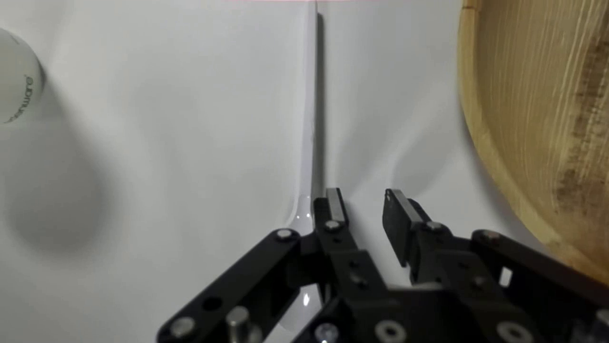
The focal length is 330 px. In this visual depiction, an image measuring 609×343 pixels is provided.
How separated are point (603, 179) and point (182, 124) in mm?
212

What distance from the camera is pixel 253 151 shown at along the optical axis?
177 mm

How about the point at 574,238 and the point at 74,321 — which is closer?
the point at 574,238

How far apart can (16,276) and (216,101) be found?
17.6 centimetres

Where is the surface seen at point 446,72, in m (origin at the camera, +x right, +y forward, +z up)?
(0.072, 0.159, 0.048)

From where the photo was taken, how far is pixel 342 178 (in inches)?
6.85

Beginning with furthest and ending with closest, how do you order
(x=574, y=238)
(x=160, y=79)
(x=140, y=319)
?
(x=140, y=319)
(x=160, y=79)
(x=574, y=238)

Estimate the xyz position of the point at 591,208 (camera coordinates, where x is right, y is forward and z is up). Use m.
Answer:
(0.139, 0.155, -0.018)

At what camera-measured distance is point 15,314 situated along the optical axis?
214 mm

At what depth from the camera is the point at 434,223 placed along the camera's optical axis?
0.124 metres

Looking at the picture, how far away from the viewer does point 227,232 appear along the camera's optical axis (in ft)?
0.613

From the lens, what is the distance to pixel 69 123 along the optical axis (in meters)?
0.188

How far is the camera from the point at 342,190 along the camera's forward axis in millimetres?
175

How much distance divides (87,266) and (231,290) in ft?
0.529

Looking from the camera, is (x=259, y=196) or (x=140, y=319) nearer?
(x=259, y=196)

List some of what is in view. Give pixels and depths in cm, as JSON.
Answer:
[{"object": "white spoon", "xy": [309, 138], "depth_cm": 17.3}]

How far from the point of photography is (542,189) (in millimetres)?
154

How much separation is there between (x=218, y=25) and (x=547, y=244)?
0.607ft
